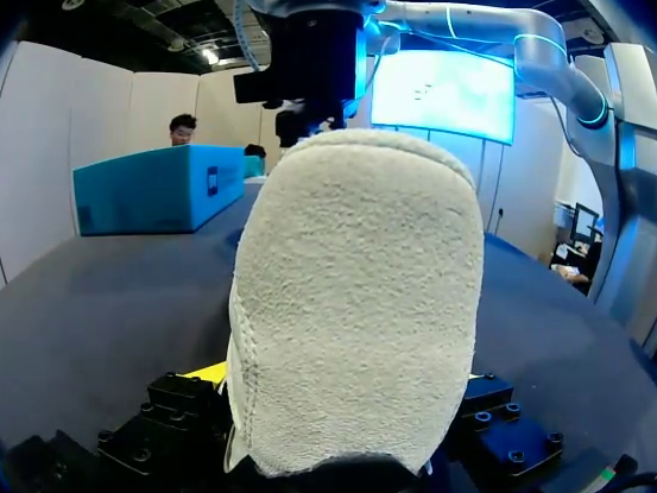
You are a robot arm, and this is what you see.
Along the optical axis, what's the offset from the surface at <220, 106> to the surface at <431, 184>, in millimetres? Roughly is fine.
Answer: -2144 millimeters.
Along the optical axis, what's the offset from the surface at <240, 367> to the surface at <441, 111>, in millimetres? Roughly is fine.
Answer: 1380 millimeters.
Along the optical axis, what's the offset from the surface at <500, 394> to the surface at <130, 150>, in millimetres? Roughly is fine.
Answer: 1604 millimeters.
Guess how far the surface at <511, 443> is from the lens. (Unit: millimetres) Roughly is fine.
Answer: 37 millimeters.
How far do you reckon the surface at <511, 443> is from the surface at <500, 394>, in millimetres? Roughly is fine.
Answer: 23 millimeters.
